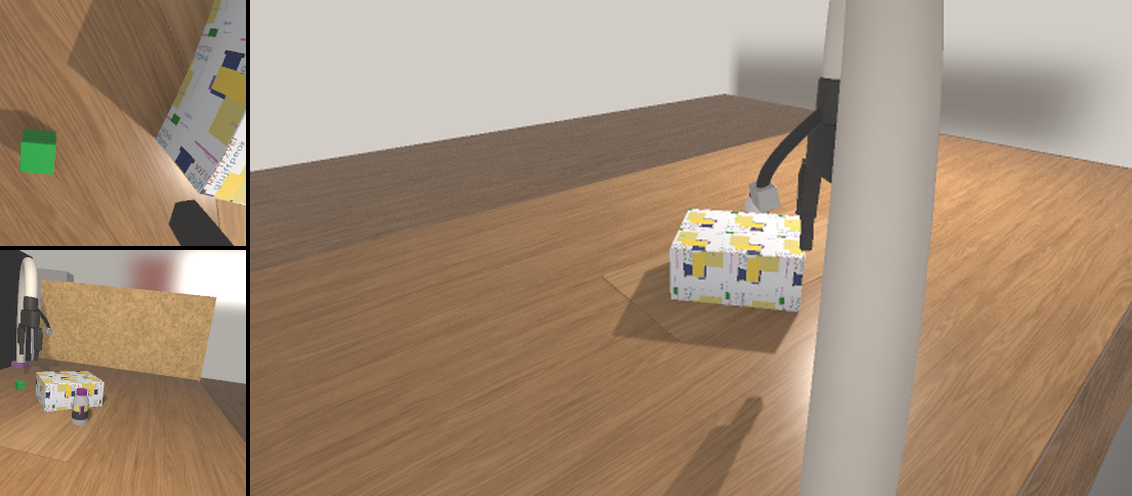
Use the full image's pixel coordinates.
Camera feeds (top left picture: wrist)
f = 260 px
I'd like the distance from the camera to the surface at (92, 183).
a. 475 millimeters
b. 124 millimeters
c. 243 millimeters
c. 243 millimeters
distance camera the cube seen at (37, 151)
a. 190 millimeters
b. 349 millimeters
a. 190 millimeters
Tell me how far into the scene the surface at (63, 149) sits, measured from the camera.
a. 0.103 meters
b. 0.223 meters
b. 0.223 meters
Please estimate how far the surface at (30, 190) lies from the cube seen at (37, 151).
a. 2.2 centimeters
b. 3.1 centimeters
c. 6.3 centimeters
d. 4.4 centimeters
c. 6.3 centimeters
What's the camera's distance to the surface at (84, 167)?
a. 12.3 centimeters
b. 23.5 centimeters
b. 23.5 centimeters
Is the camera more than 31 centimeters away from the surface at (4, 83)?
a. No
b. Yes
a. No
